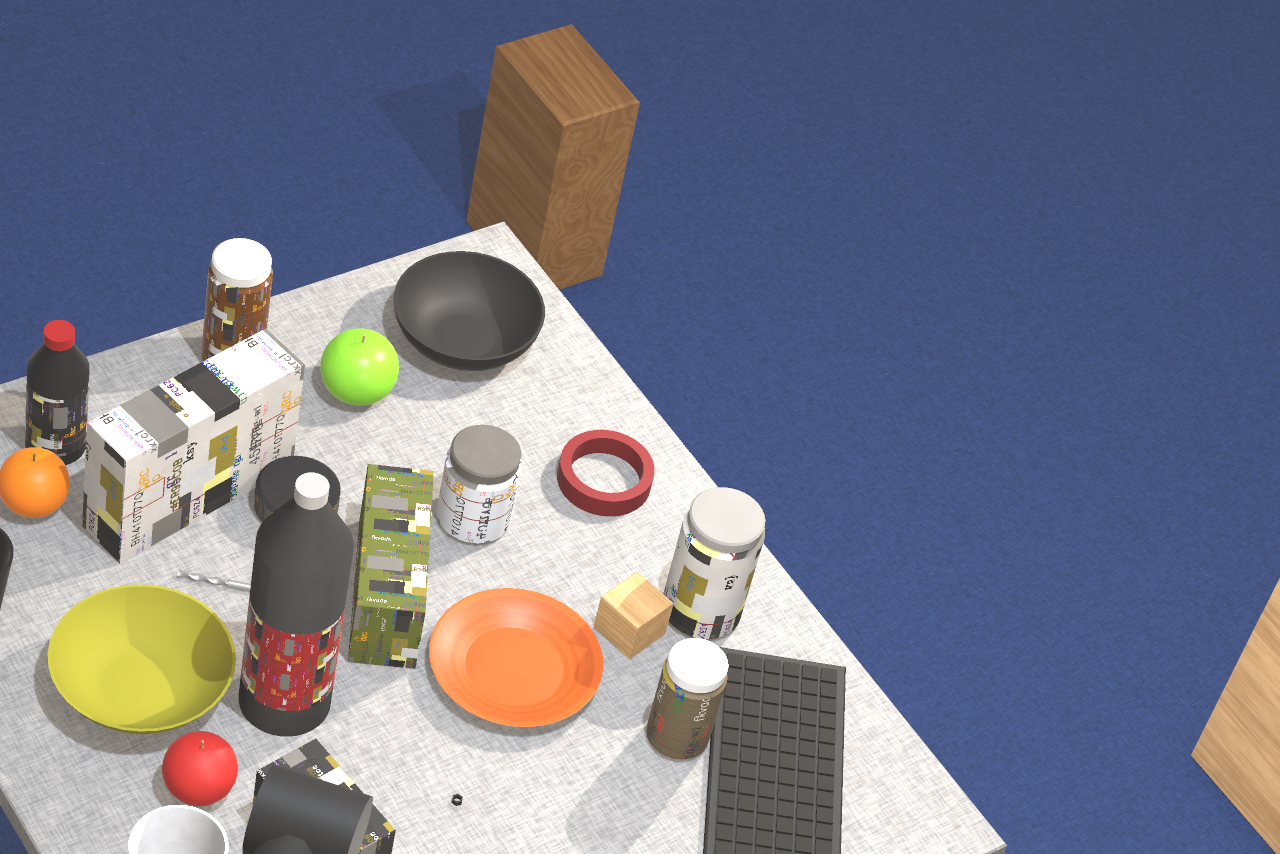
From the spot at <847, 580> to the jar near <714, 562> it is one hundred thirty-six centimetres.
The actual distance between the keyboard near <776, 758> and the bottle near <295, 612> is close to fifty-one centimetres.
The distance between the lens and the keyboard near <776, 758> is two hundred ninety centimetres.
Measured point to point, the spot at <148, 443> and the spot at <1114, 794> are one hundred seventy-one centimetres apart.
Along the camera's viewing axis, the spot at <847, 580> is four hundred twenty-five centimetres out.
